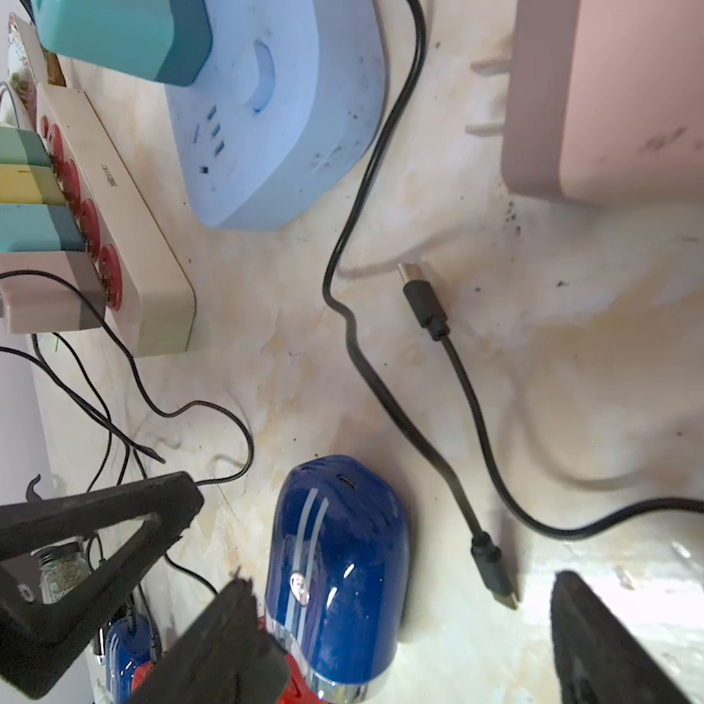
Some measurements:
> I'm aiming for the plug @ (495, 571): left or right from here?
right
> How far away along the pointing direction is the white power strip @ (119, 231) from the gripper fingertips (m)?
approximately 0.210m
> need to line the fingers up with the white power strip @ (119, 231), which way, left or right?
left
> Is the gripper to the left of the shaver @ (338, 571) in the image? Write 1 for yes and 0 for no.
0
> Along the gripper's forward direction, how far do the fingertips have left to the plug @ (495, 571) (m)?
approximately 0.029m
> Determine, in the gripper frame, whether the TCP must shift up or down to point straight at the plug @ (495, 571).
down
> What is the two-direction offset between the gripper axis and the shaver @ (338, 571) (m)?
left 0.021m / down 0.039m
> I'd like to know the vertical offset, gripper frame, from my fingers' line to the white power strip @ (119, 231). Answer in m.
up 0.020m
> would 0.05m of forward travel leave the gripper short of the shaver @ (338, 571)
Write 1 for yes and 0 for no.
0
